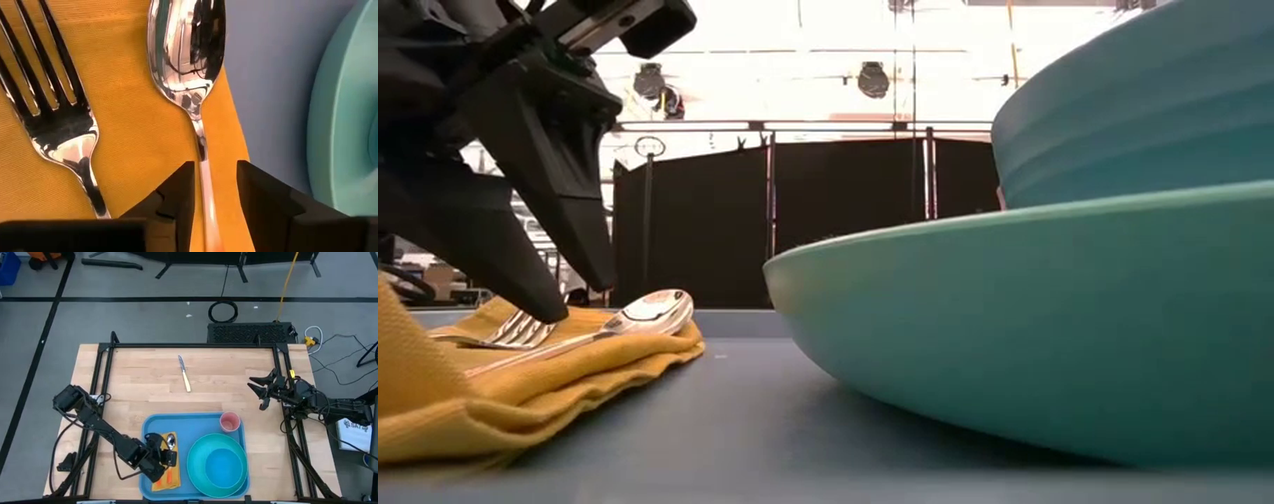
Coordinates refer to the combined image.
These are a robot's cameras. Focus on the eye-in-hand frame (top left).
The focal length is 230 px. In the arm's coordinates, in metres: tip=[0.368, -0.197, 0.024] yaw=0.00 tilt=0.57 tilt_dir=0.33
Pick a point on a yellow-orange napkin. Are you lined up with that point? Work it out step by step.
Yellow-orange napkin: pixel (118, 119)
Going straight down, the gripper lands at: (187, 154)
Gap right in the image: about -0.037 m
Gap up in the image: about 0.023 m
Image right, in the arm's axes = (cos(yaw), sin(yaw)) = (cos(0.00), sin(0.00)) = (1.000, 0.000)
Image up, in the arm's axes = (-sin(yaw), cos(yaw)) = (0.000, 1.000)
Move = gap right * image right + gap up * image up = -0.037 * (1.000, 0.000) + 0.023 * (0.000, 1.000) = (-0.037, 0.023) m
Target = tip + move = (0.368, -0.197) + (-0.037, 0.023) = (0.331, -0.174) m
Length of the move = sqrt((-0.037)^2 + 0.023^2) = 0.044 m
Lined up (within 0.02 m)? 0.044 >= 0.02, so no
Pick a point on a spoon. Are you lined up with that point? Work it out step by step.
Spoon: pixel (189, 62)
Going straight down, the gripper lands at: (187, 154)
Gap right in the image: about -0.001 m
Gap up in the image: about 0.051 m
Image right, in the arm's axes = (cos(yaw), sin(yaw)) = (cos(0.00), sin(0.00)) = (1.000, 0.000)
Image up, in the arm's axes = (-sin(yaw), cos(yaw)) = (0.000, 1.000)
Move = gap right * image right + gap up * image up = -0.001 * (1.000, 0.000) + 0.051 * (0.000, 1.000) = (-0.001, 0.051) m
Target = tip + move = (0.368, -0.197) + (-0.001, 0.051) = (0.367, -0.146) m
Length of the move = sqrt((-0.001)^2 + 0.051^2) = 0.051 m
Lined up (within 0.02 m)? 0.051 >= 0.02, so no
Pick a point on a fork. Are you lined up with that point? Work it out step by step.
Fork: pixel (59, 125)
Going straight down, the gripper lands at: (187, 154)
Gap right in the image: about -0.062 m
Gap up in the image: about 0.023 m
Image right, in the arm's axes = (cos(yaw), sin(yaw)) = (cos(0.00), sin(0.00)) = (1.000, 0.000)
Image up, in the arm's axes = (-sin(yaw), cos(yaw)) = (0.000, 1.000)
Move = gap right * image right + gap up * image up = -0.062 * (1.000, 0.000) + 0.023 * (0.000, 1.000) = (-0.062, 0.023) m
Target = tip + move = (0.368, -0.197) + (-0.062, 0.023) = (0.306, -0.174) m
Length of the move = sqrt((-0.062)^2 + 0.023^2) = 0.066 m
Lined up (within 0.02 m)? 0.066 >= 0.02, so no
